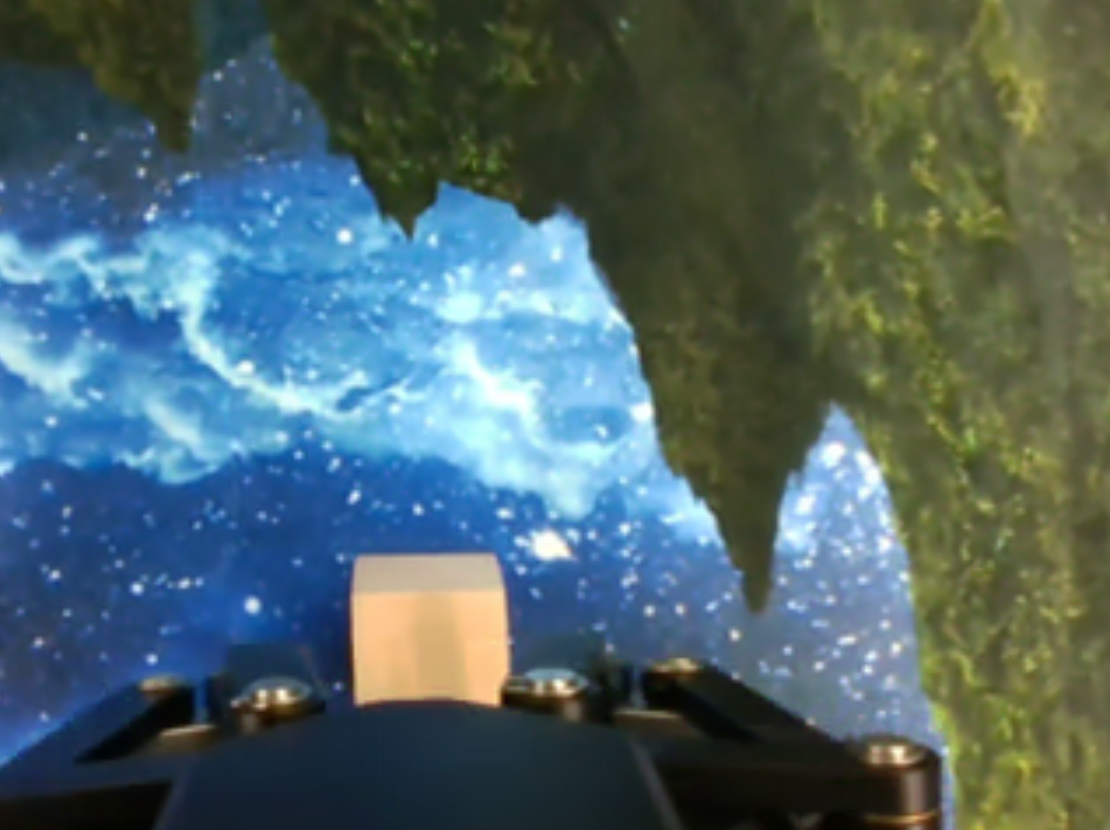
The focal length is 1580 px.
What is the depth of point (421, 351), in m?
0.33
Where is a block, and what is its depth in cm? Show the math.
Pixel: (428, 625)
Endpoints: (351, 630), (509, 630)
Size in the image = 509 - 351 = 158 px
Physical size ≈ 3.0 cm
Distance = focal length × physical size / size in the image = 1580 × 3.0 / 158 = 30.0 cm
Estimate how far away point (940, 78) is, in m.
0.33
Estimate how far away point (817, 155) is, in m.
0.33
